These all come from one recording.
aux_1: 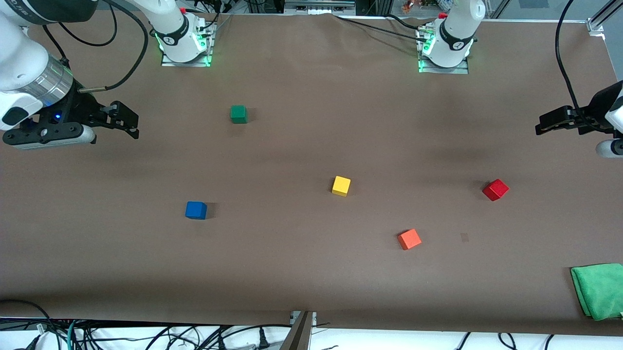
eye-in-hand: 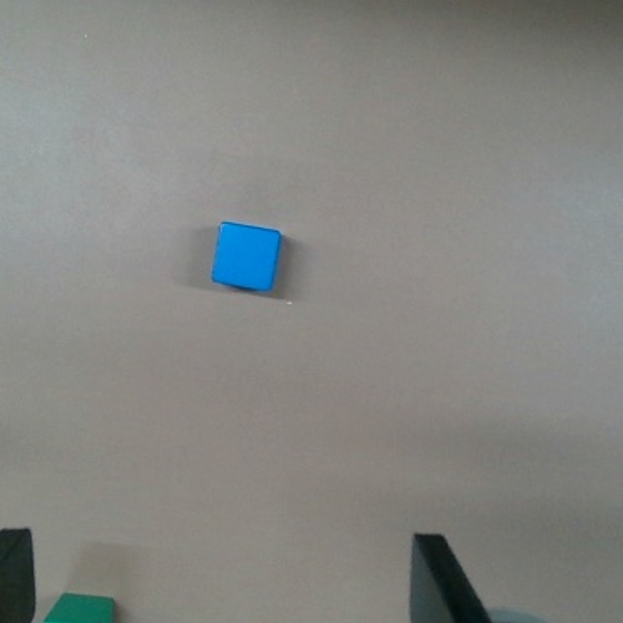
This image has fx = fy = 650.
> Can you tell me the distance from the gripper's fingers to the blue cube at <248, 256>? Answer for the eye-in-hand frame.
39.0 cm
